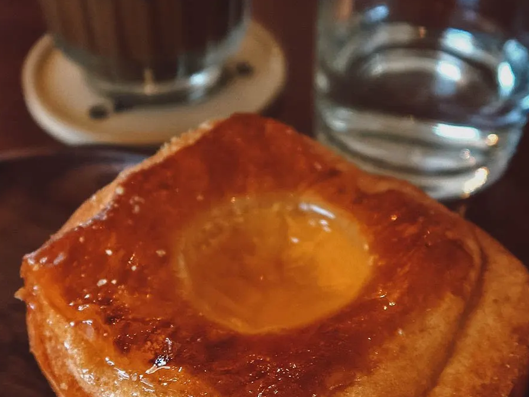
Length of the white coaster at (x=153, y=122)?
87 mm
